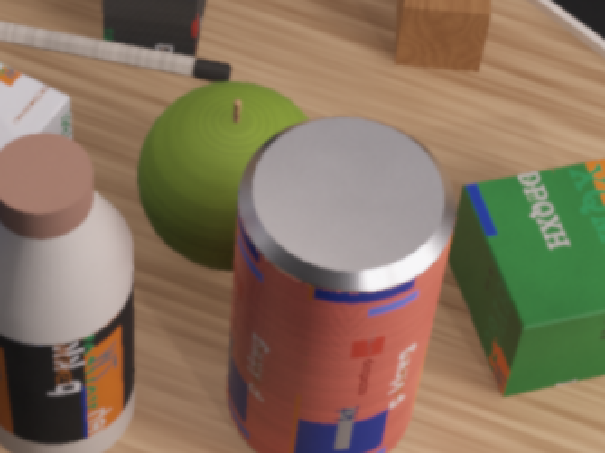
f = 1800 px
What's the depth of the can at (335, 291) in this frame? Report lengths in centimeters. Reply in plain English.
Close to 52.5 centimeters.
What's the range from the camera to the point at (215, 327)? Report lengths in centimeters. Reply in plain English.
I'd estimate 65.4 centimeters.
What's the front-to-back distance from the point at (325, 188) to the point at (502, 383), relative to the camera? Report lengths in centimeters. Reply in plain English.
That's about 9.9 centimeters.
